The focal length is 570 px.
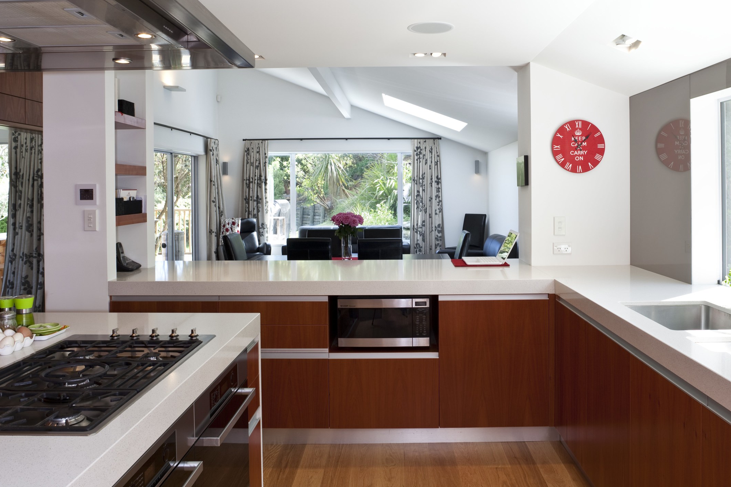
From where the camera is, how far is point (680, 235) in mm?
2702

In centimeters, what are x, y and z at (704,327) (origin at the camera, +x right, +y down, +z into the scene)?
(133, 33, 219)

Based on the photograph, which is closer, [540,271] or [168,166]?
[540,271]

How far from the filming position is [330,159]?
379 inches

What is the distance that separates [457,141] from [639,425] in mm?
7958

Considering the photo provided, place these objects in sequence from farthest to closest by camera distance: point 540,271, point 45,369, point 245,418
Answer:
1. point 540,271
2. point 245,418
3. point 45,369

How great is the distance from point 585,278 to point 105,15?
234 centimetres

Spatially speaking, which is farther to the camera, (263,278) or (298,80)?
(298,80)

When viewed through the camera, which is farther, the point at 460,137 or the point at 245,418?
the point at 460,137

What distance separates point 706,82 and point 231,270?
2560 mm

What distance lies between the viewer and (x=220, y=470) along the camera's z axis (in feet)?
5.21

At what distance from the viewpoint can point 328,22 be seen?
8.44 ft

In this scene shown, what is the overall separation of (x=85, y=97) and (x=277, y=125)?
676 cm

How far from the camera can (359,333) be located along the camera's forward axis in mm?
2919

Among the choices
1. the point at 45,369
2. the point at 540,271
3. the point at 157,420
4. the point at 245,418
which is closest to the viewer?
the point at 157,420

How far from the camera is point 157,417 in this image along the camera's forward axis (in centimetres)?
119

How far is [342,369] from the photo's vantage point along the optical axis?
2.91m

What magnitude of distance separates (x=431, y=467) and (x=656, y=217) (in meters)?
1.72

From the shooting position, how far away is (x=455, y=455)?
284 cm

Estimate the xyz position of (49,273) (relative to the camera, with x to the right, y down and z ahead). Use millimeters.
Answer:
(-1620, 155, 3011)

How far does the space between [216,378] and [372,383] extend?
4.69ft

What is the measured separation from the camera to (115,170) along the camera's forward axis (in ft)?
10.2

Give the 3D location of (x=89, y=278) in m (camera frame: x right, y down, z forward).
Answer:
(-1.41, 0.18, 3.00)
